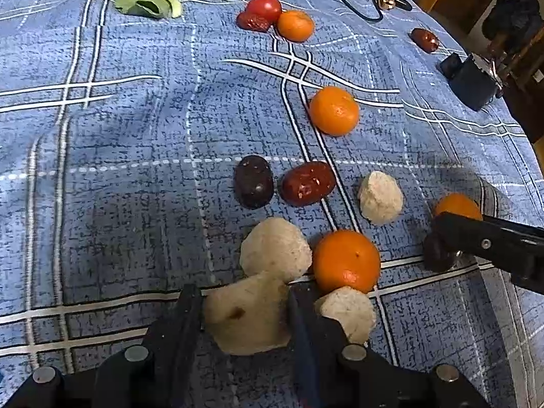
**Ignore everything else; how wide is the dark date at <252, 180>?**
2.0 cm

**Ignore everything else; how wide is the red date at <308, 184>?**
2.1 cm

**Compare the depth of the orange mandarin and the red date at <308, 184>. Which is farther?**
the red date

**Find the distance between the red date at <308, 184> and the orange mandarin at <346, 259>.**
4.4 cm

**How far is the pale peeled fruit at <246, 319> located from the blue checked tablecloth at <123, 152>?**
10.6 cm

